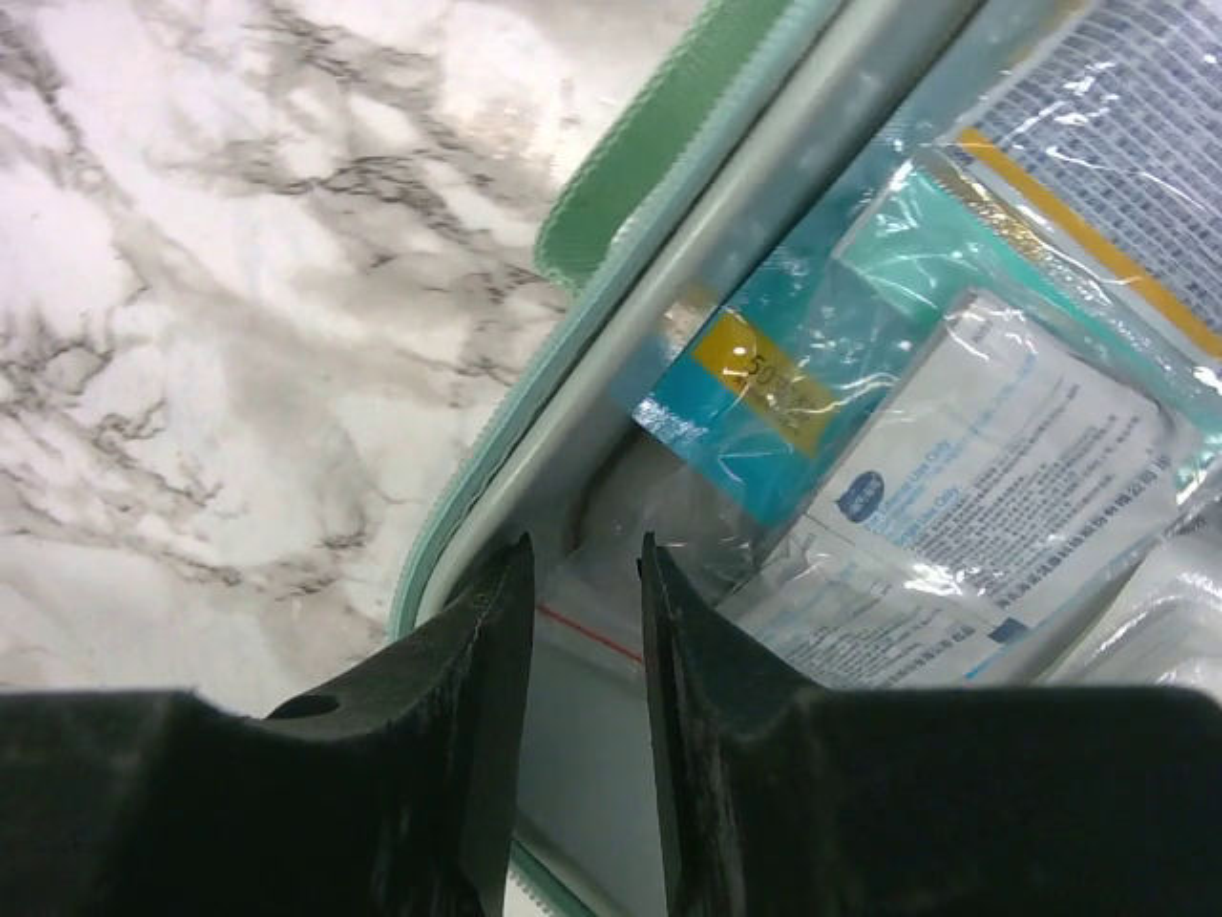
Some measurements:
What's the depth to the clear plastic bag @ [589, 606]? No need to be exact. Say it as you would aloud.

seven inches

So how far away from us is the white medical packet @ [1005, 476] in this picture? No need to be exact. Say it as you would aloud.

five inches

